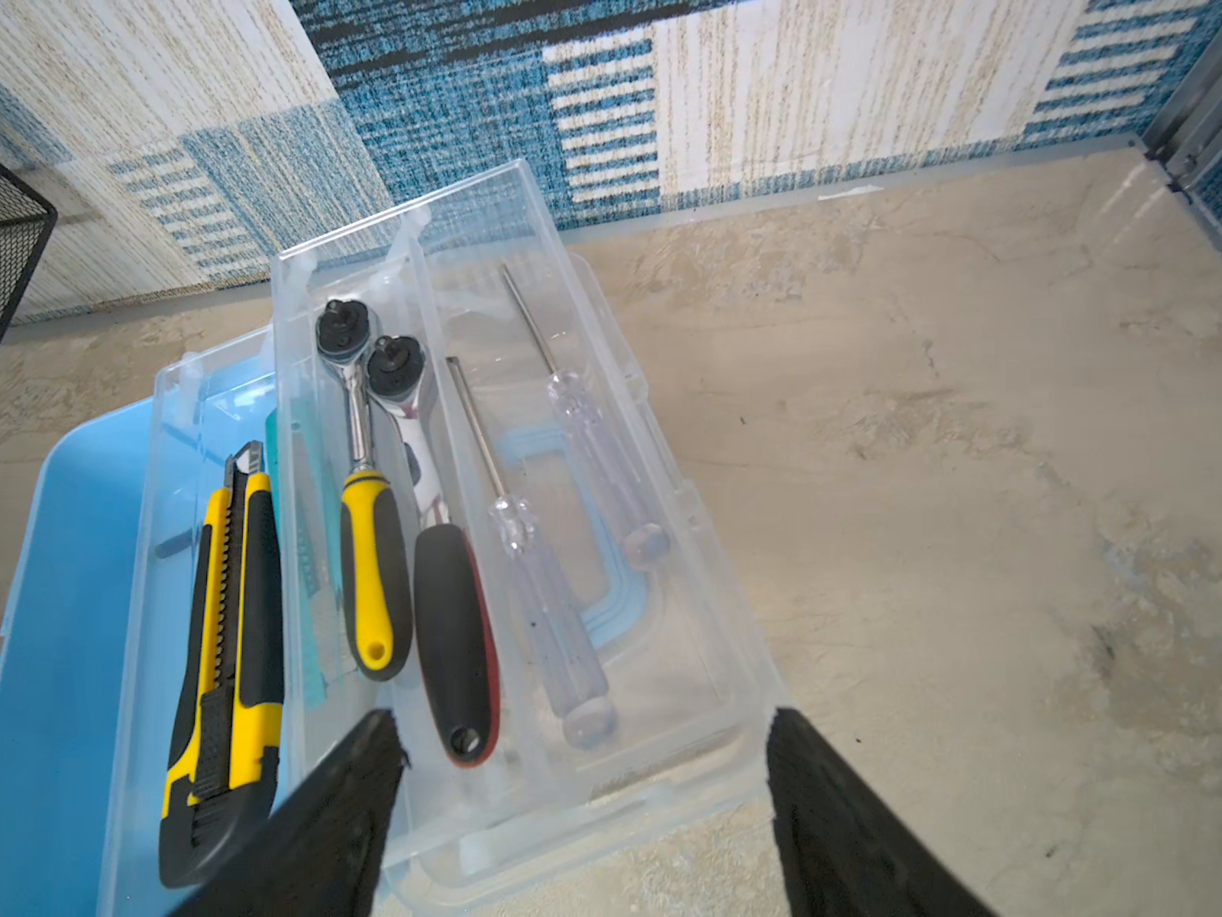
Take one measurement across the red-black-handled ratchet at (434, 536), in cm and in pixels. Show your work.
Physical size ≈ 14.4 cm
Opposite edges: (397, 337), (478, 764)
Apparent size = sqrt((478 - 397)^2 + (764 - 337)^2) = 435 px
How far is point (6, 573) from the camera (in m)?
0.355
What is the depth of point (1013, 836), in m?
0.203
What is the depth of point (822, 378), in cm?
30.4
